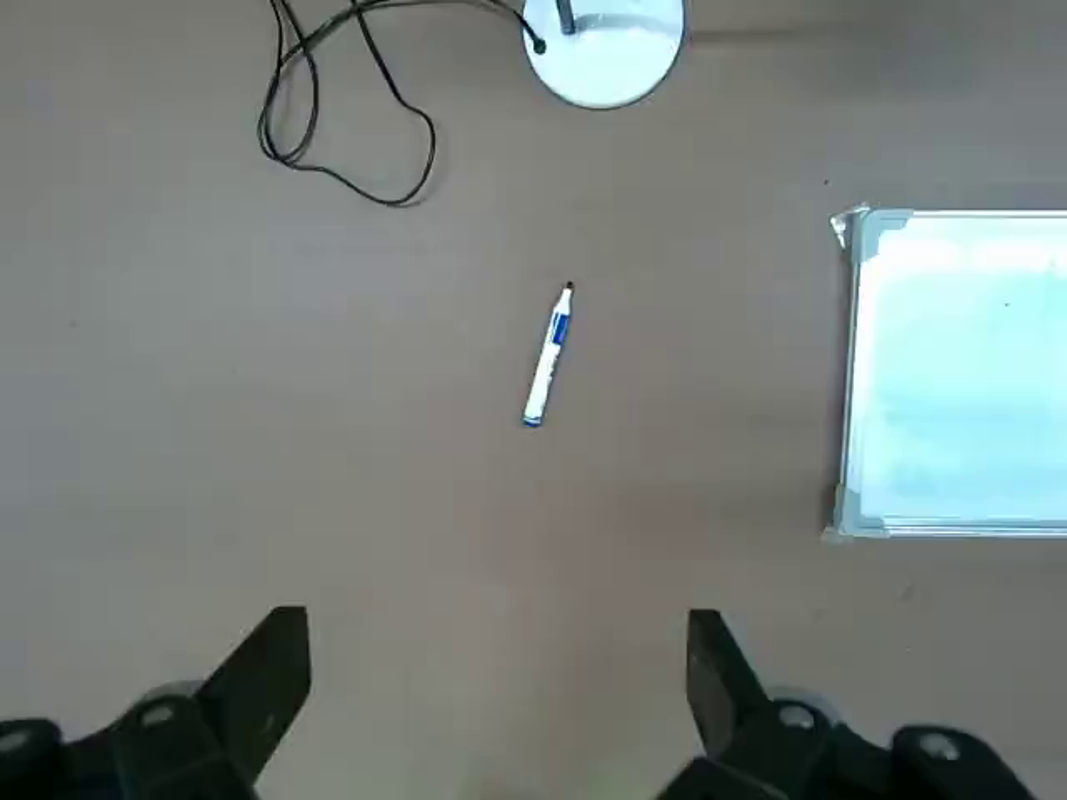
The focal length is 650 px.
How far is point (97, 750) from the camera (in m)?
0.096
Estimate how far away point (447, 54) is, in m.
0.575
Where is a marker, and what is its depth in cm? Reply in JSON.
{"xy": [547, 357], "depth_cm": 59.4}
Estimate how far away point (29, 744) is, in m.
0.091
